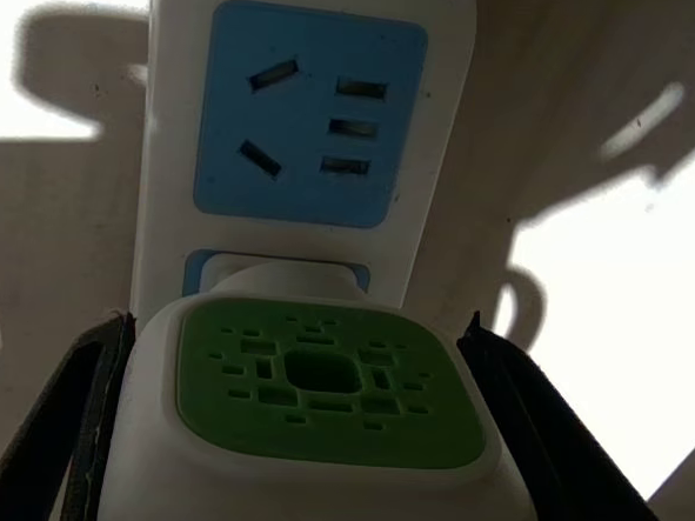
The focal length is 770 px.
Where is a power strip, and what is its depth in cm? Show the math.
Position in the image: (311, 29)
Edge pixels: (147, 120), (447, 140)
Size in the image = √((447 − 147)² + (140 − 120)²) = 301 px
True size ≈ 4.5 cm
Depth = focal length × true size / size in the image = 770 × 4.5 / 301 = 11.5 cm
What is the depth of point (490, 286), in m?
0.183
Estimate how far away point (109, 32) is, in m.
0.151
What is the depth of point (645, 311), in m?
0.188
